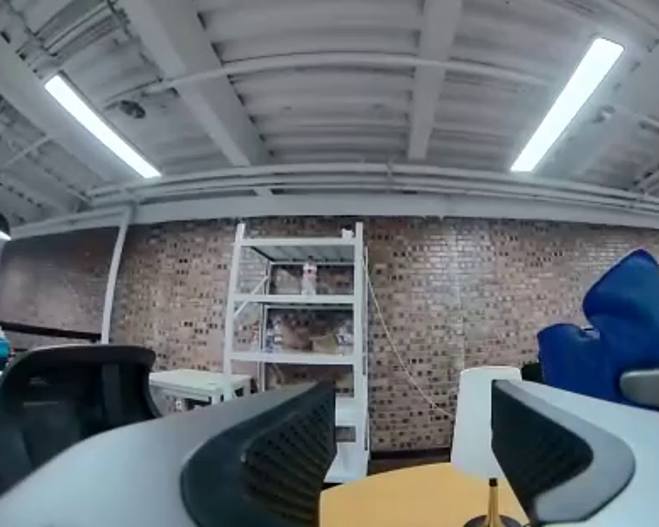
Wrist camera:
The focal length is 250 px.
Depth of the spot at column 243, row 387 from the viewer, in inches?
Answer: 87.0in.
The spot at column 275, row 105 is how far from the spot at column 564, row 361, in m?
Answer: 2.442m.
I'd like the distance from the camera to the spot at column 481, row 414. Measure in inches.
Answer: 13.1in.
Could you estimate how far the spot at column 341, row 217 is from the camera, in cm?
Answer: 261.4cm.
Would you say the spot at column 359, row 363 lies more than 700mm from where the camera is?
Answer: Yep.
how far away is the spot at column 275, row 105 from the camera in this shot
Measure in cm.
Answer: 202.8cm.
